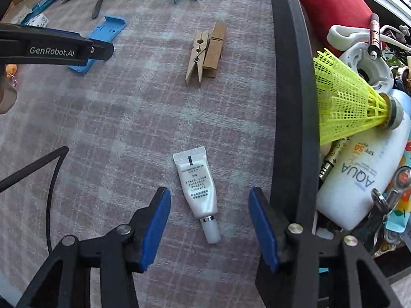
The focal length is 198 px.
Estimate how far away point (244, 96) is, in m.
0.158
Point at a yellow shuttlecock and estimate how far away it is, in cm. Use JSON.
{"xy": [349, 106], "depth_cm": 8.7}
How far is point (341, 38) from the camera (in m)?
0.120
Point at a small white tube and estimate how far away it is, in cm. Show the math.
Pixel: (198, 186)
Opposite edges: (186, 201), (216, 193)
Apparent size = √((216 - 186)² + (201 - 193)²) = 31 px
Actual size ≈ 2.1 cm
Distance = focal length × actual size / apparent size = 198 × 2.1 / 31 = 13.4 cm
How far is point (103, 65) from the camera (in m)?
0.168
